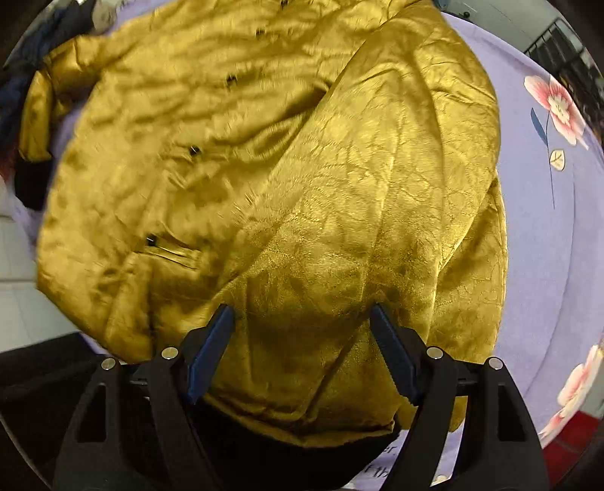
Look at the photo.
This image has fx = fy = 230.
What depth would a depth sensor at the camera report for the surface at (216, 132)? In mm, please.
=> About 185 millimetres
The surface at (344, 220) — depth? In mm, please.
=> About 117 millimetres
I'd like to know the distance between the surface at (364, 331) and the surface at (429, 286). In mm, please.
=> About 43 millimetres
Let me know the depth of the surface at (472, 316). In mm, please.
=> About 128 millimetres
